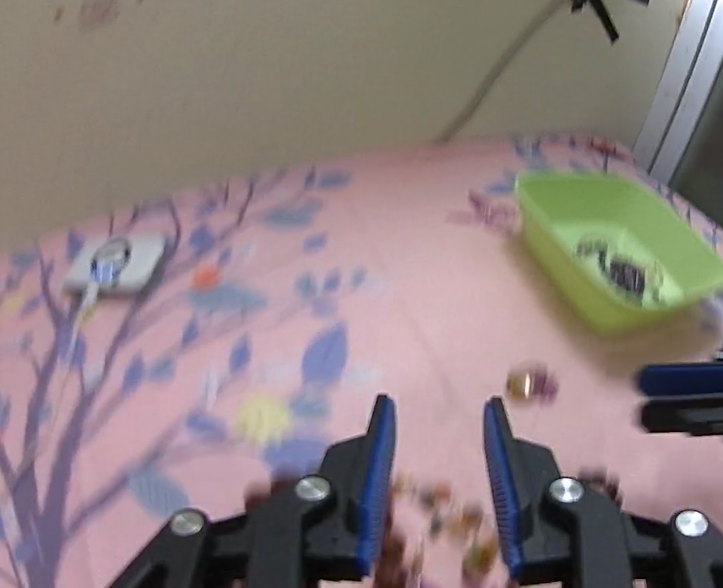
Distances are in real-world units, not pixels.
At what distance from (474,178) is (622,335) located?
241 millimetres

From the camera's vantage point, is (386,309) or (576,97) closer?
(386,309)

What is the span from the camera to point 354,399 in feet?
0.791

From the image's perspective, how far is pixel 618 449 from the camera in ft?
0.687

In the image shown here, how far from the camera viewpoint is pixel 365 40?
349mm

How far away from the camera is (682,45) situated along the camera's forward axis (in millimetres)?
420

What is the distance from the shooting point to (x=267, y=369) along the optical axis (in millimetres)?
255

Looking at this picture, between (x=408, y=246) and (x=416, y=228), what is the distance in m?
0.028

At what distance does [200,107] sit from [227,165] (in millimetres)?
71

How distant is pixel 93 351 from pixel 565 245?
351 mm

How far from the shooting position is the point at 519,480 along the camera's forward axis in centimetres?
7.5

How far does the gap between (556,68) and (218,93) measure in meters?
0.397

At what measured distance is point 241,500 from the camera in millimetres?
195

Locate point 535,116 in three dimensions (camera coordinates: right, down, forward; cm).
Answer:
(21.9, -23.7, 48.0)

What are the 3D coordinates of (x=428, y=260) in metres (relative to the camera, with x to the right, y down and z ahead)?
(0.054, -0.027, 0.332)

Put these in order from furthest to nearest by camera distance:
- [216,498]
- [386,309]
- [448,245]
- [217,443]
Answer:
[448,245] → [386,309] → [217,443] → [216,498]

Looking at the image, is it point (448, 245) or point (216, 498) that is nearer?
point (216, 498)

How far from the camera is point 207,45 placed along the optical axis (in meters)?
0.300

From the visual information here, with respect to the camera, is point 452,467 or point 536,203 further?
point 536,203

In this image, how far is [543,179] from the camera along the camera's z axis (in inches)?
13.44

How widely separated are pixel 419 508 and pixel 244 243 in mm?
254

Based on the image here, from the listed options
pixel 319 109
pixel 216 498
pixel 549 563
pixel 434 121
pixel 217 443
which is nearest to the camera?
pixel 549 563

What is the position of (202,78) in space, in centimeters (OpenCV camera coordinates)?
(-14.9, -19.1, 32.1)
